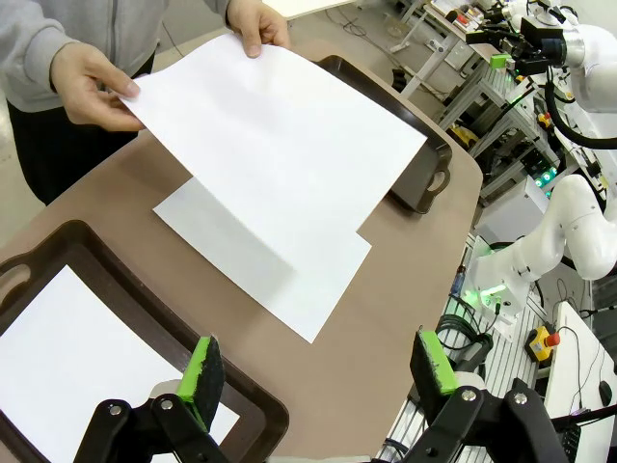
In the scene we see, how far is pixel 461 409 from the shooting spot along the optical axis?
85mm

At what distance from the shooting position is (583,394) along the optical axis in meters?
0.824

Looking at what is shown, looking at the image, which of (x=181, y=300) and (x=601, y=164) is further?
(x=601, y=164)

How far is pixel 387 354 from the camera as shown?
20.33 inches

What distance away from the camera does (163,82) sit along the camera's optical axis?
334 millimetres

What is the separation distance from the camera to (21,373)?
292 mm

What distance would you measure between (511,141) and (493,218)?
0.715m

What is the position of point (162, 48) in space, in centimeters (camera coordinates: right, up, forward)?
(-89.1, 115.1, 183.7)

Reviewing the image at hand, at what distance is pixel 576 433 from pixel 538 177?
1.971 metres

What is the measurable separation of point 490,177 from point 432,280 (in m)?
2.049

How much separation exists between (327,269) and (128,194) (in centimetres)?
32.3

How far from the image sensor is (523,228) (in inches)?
78.08

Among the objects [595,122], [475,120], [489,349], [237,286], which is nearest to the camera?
[237,286]

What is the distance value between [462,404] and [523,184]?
2330 millimetres

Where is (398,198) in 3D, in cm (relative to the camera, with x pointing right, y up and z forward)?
(17.7, 6.7, 64.7)

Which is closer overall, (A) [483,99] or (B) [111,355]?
(B) [111,355]

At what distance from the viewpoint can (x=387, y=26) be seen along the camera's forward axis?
3392 millimetres

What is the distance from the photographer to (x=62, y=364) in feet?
1.066

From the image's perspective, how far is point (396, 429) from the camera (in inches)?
23.60

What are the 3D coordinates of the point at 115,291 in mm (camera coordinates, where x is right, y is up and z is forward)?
(-242, -74, 395)

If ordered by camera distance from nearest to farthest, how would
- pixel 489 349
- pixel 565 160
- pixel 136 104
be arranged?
pixel 136 104, pixel 489 349, pixel 565 160

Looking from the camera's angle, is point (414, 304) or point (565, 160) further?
point (565, 160)

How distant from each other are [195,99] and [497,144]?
2.665 meters
